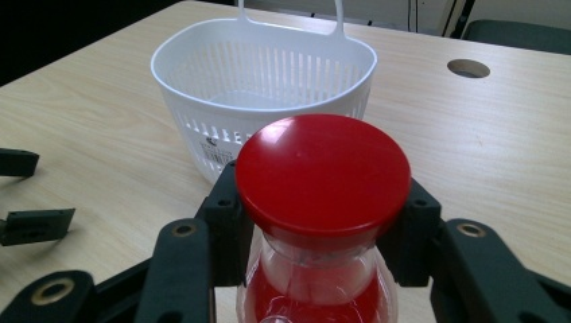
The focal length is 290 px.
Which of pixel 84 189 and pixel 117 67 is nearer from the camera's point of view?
pixel 84 189

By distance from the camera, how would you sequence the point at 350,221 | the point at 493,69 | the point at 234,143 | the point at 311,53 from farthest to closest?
1. the point at 493,69
2. the point at 311,53
3. the point at 234,143
4. the point at 350,221

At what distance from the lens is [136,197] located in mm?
251

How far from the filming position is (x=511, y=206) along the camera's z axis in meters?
0.228

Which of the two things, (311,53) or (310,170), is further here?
(311,53)

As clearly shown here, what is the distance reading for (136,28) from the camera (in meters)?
0.512

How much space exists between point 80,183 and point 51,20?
85.9 cm

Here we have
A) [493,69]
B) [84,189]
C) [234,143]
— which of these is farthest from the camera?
[493,69]

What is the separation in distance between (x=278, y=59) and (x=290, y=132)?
192 millimetres

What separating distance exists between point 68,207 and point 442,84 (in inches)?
16.20

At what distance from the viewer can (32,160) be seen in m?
0.269

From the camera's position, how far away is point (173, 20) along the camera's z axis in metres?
0.530

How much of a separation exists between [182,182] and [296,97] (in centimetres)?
13.0

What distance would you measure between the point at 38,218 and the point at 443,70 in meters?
0.440

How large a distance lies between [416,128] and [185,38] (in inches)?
9.22

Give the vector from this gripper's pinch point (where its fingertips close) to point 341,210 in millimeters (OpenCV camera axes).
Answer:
(3, 2, -49)

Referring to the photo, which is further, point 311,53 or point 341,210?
point 311,53

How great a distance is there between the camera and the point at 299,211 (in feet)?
0.205

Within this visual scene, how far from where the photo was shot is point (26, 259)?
21.5 cm

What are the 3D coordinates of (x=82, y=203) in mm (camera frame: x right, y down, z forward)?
(-173, 36, 249)

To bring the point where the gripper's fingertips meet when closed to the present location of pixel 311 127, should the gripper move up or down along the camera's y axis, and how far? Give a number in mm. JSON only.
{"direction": "up", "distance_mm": 19}

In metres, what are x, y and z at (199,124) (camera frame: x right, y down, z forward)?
(-0.053, -0.024, 0.185)

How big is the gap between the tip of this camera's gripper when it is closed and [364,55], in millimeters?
135

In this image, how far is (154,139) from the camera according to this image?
0.302m

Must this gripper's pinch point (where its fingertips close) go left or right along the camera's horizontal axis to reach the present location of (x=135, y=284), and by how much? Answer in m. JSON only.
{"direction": "left", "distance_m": 0.043}

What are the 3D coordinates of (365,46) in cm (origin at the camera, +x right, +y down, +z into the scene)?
(5.7, -8.1, 20.3)

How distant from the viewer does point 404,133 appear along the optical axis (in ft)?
0.956
